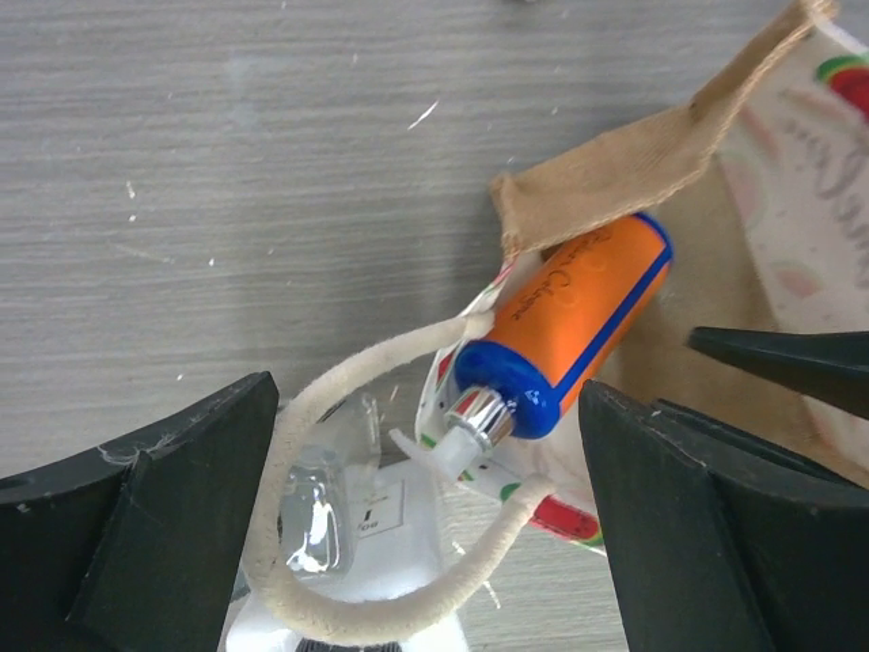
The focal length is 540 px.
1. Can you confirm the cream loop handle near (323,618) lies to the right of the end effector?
no
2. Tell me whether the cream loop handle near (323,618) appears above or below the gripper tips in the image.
below
